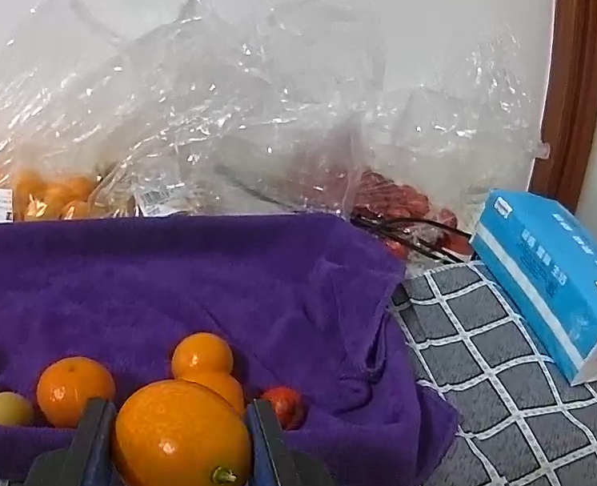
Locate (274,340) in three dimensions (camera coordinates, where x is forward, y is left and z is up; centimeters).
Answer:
(30.6, 1.5, -6.1)

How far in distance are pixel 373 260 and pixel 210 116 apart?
0.168m

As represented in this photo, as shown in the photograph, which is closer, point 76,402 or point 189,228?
point 76,402

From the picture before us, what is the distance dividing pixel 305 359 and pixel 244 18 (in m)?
0.344

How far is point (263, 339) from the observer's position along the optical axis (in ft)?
1.010

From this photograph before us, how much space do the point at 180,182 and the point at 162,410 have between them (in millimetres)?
307

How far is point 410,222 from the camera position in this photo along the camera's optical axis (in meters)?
0.423

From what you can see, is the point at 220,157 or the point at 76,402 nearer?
the point at 76,402

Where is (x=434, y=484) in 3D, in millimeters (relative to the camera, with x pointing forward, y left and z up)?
(227, -76, -120)

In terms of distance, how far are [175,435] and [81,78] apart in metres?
0.399

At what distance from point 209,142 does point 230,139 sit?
1.7cm

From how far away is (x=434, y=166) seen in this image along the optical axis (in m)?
0.473

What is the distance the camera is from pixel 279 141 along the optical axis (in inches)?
14.69

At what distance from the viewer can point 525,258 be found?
34.0 centimetres

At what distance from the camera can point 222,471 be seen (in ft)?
0.303

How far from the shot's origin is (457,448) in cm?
24.0

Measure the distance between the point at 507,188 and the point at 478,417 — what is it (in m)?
0.357

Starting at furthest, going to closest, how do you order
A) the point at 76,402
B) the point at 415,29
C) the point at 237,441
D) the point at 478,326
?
the point at 415,29, the point at 478,326, the point at 76,402, the point at 237,441

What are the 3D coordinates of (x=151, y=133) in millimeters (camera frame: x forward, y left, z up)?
(398, 121, 95)

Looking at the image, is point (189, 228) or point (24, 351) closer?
point (24, 351)

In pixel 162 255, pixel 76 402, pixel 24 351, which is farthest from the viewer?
pixel 162 255

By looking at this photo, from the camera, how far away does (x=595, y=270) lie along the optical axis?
0.996 feet

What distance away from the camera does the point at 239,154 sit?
0.380 meters
